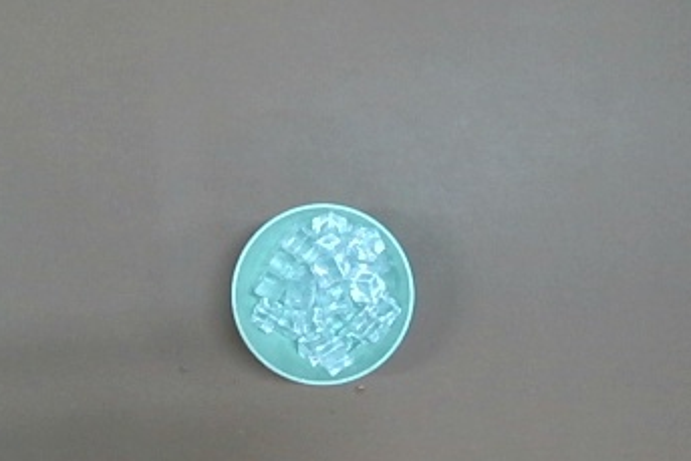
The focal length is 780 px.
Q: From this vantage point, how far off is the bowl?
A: Approximately 0.596 m.
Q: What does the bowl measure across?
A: Around 0.137 m, I'd say.
